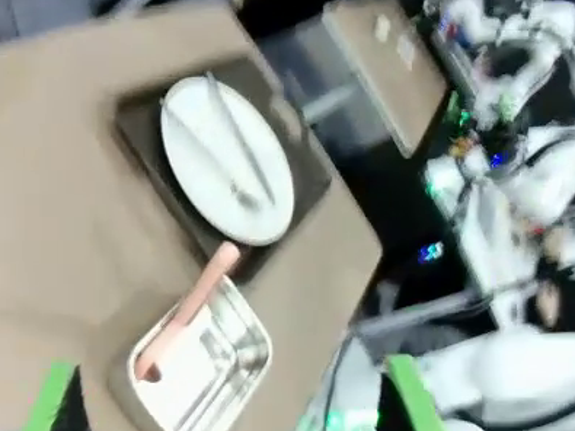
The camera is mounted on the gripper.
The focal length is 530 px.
Looking through the camera, the surface at (516, 358) is about 78.4 centimetres away.
The distance between the lens and the surface at (137, 137) is 63.5 centimetres.
The range from the camera to the plate at (226, 160) is 74.1 centimetres.
The surface at (430, 64) is at a depth of 279.9 centimetres.
Straight-line distance, the plate at (226, 160) to the surface at (516, 358): 55.4 centimetres.
From the surface at (302, 222) to the surface at (115, 319) it is 38.1 centimetres.
Along the camera's viewing axis, the surface at (302, 222) is 82.3 centimetres out.
In the real scene, the surface at (376, 9) and the surface at (137, 137) are separated by 210.2 centimetres, point to point.
